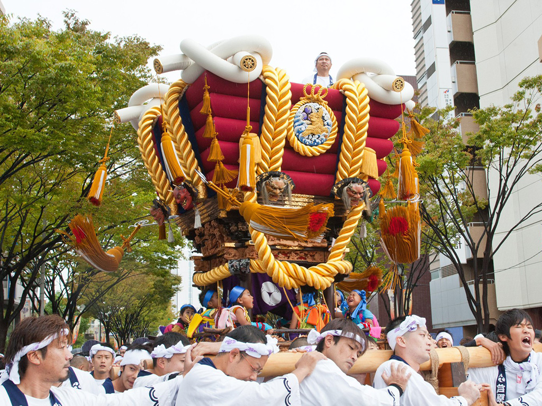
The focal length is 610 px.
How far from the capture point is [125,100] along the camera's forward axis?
15000 millimetres

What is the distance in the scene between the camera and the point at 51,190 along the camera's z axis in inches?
593

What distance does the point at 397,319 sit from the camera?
4.26m

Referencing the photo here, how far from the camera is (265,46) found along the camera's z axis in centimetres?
839

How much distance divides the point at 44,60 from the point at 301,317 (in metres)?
7.04

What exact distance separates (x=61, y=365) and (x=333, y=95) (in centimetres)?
667

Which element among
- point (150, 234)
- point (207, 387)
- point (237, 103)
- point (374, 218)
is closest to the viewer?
point (207, 387)

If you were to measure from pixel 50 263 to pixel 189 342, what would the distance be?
19137mm

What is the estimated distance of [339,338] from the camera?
376 centimetres

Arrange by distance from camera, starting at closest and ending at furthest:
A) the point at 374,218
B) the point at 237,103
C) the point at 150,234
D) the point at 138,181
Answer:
1. the point at 237,103
2. the point at 374,218
3. the point at 138,181
4. the point at 150,234

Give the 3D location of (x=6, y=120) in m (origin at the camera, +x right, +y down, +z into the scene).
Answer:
(-5.07, -1.59, 11.70)

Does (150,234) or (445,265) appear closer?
(150,234)

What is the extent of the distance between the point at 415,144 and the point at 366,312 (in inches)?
120

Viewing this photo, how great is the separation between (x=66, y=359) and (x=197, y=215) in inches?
231

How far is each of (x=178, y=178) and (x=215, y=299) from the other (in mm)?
1840

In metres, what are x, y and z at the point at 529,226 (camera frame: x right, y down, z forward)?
(8.93, 0.81, 21.09)

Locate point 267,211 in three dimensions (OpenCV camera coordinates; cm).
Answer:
(-5, 10, 773)

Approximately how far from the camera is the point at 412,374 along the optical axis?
3.71 meters

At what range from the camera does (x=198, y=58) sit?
800cm

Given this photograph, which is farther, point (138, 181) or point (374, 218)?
point (138, 181)

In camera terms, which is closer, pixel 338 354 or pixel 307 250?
pixel 338 354

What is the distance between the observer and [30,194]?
15.8 meters

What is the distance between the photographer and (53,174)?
50.5ft
